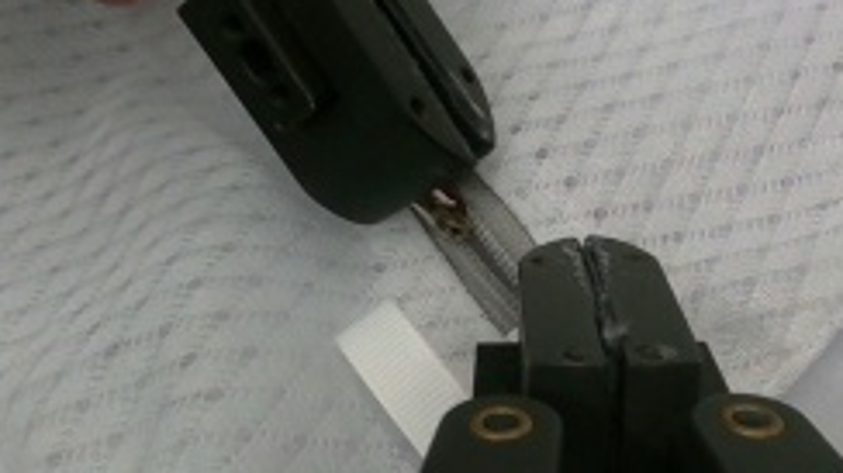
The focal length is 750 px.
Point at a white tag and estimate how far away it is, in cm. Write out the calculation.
Pixel: (402, 374)
Opposite edges: (379, 396), (434, 354)
Size in pixels = √((434 - 379)² + (396 - 354)²) = 69 px
True size ≈ 1.0 cm
Depth = focal length · true size / size in pixels = 750 · 1.0 / 69 = 10.9 cm
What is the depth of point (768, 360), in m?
0.110
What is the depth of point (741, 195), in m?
0.123
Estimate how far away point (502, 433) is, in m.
0.069
